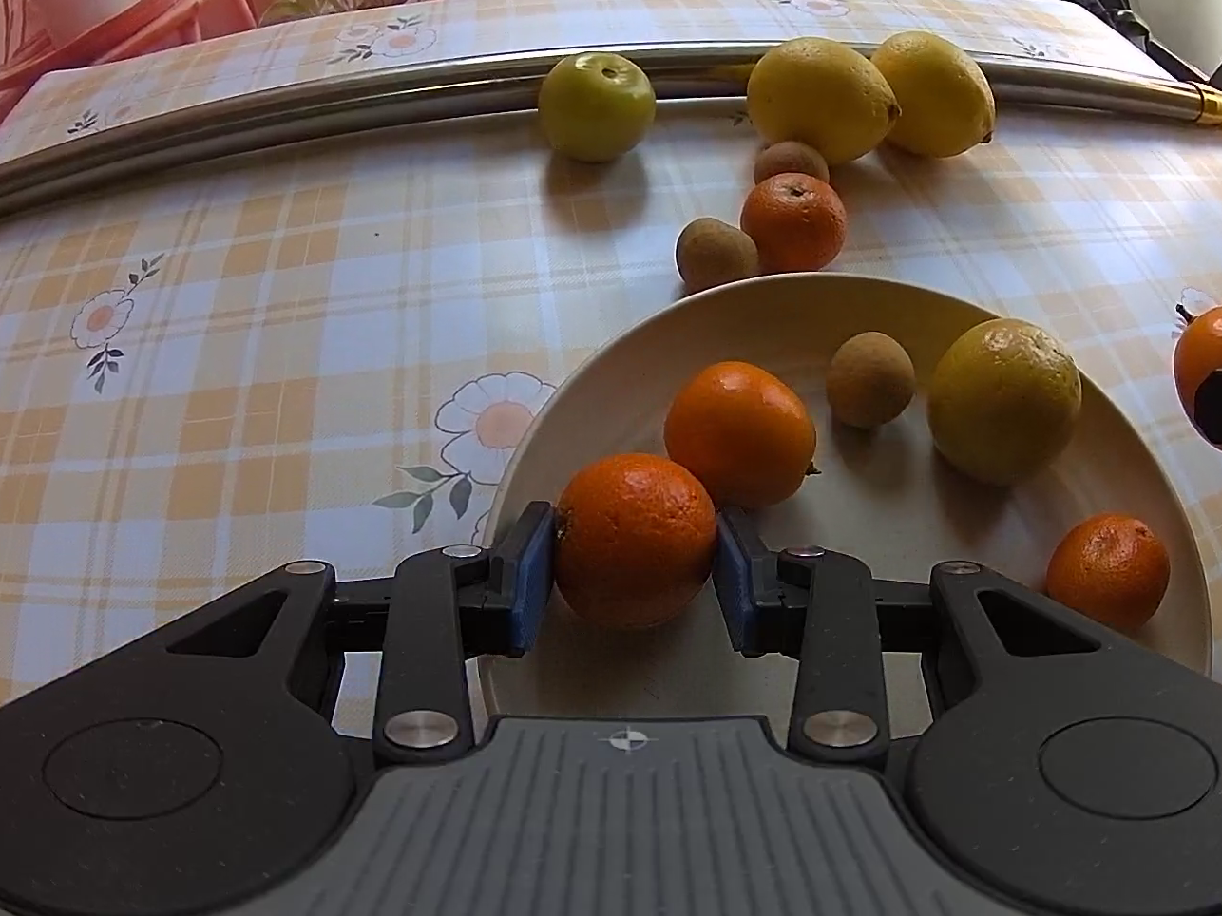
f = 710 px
Is the green apple's width bigger than 30 mm? True or false?
true
At what distance from the camera does the orange located at [735, 423] appear? A rough figure will do.
approximately 160 mm
I'd like to know the distance between the beige plate located at [883, 500] and the green apple located at [593, 97]. A rough figure will do.
approximately 180 mm
